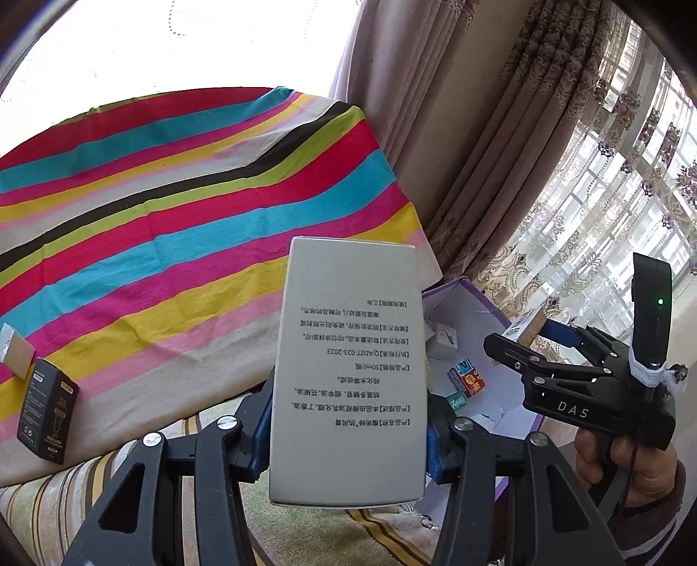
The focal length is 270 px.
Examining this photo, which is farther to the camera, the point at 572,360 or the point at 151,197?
the point at 572,360

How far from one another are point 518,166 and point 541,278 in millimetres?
435

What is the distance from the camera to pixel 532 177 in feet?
2.100

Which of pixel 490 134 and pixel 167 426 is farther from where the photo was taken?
pixel 490 134

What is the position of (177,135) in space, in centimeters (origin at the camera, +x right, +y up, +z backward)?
(-35.5, 35.3, -41.0)

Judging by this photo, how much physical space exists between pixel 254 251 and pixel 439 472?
11.65 inches

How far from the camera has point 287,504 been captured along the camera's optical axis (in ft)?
0.205

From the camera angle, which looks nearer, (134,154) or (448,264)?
(134,154)

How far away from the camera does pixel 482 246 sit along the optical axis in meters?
0.891

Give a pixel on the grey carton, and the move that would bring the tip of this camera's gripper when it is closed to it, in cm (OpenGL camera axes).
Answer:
(349, 369), offset (0.2, 1.4, 5.0)

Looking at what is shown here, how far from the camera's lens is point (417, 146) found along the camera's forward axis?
65.6 cm

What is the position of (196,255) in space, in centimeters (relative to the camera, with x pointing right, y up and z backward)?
(-17.0, 5.2, -27.4)

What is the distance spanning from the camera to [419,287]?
0.307 feet

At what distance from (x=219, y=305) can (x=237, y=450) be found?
20.3 cm

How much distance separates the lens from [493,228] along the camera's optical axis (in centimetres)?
82.2

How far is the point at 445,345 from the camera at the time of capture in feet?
1.263

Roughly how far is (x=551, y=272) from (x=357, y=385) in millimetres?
1053

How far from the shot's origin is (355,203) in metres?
0.413
